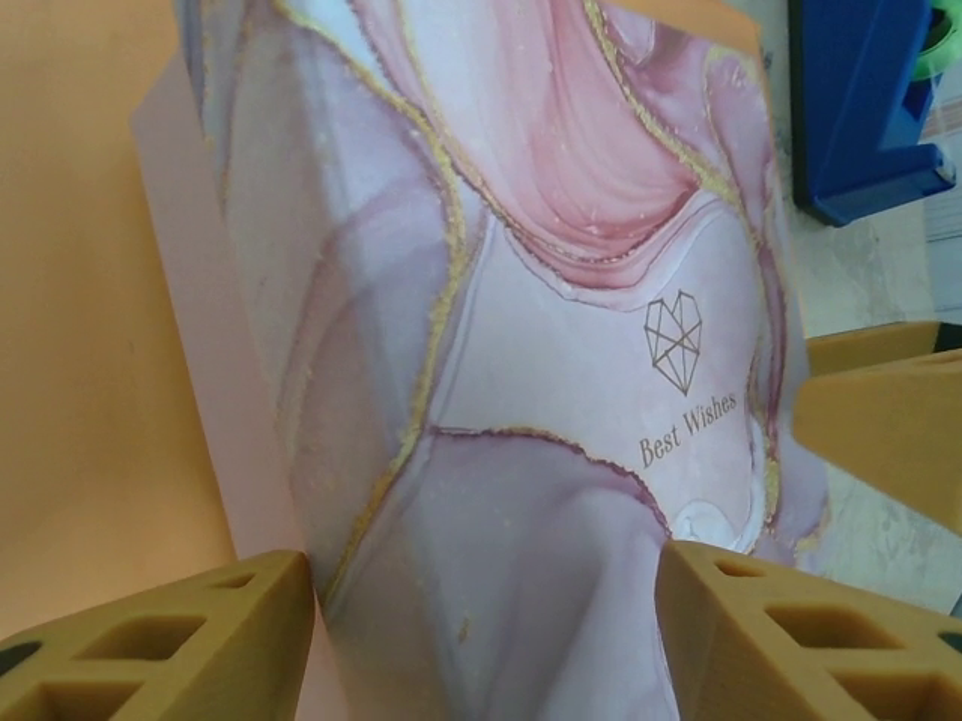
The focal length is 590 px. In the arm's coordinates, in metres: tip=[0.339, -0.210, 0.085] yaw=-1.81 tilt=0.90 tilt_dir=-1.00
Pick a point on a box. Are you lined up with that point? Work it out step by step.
Box: pixel (571, 301)
Going straight down, the gripper lands at: (479, 570)
Error right in the picture ≈ 0.010 m
Error up in the picture ≈ 0.044 m
Picture right, in the arm's axes = (cos(yaw), sin(yaw)) = (cos(-1.81), sin(-1.81)) = (-0.237, -0.972)
Picture up, in the arm's axes = (-sin(yaw), cos(yaw)) = (0.972, -0.237)
Move = error right * picture right + error up * picture up = 0.010 * (-0.237, -0.972) + 0.044 * (0.972, -0.237) = (0.040, -0.020) m
Goal = tip + move = (0.339, -0.210) + (0.040, -0.020) = (0.379, -0.230) m
Length of the move = sqrt(0.040^2 + (-0.020)^2) = 0.045 m
Lined up (within 0.02 m)? 0.045 >= 0.02, so no
